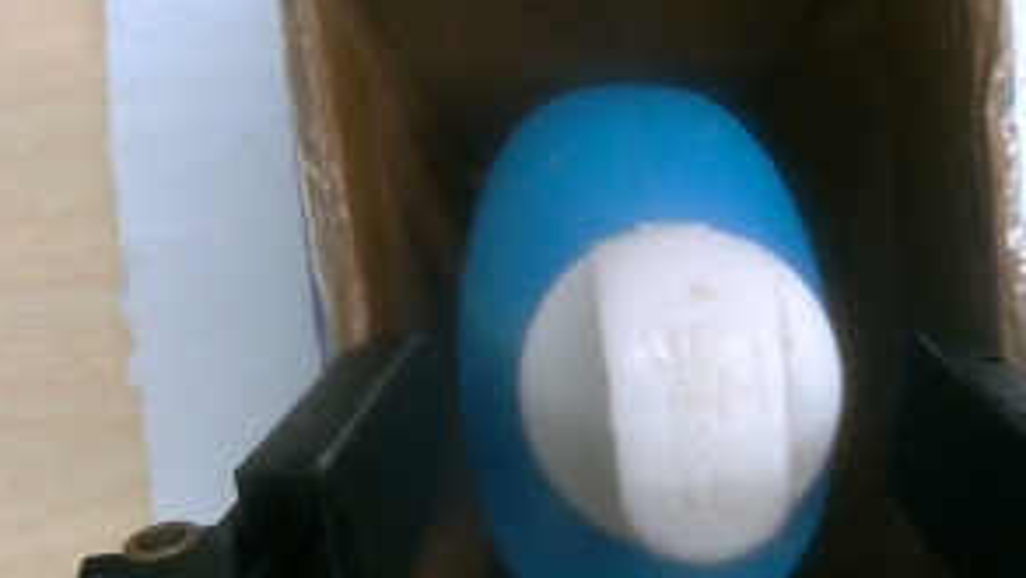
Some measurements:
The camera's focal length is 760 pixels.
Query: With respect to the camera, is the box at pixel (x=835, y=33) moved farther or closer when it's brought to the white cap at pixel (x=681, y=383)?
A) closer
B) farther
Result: A) closer
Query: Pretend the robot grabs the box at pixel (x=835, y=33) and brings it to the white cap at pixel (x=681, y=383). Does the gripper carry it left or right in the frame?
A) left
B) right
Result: A) left
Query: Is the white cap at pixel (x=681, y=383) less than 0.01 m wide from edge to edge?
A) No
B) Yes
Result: A) No
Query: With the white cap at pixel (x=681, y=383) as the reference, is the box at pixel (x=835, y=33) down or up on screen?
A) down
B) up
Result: B) up
